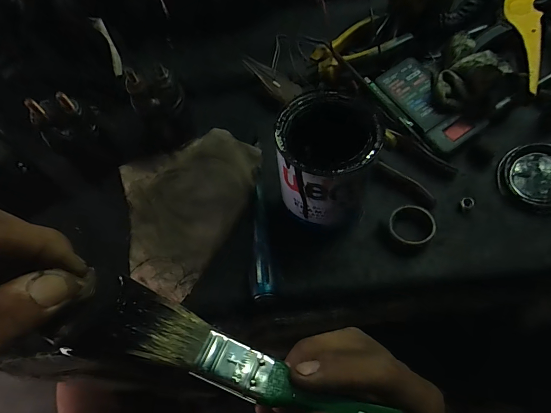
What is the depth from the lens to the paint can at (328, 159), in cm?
29.1
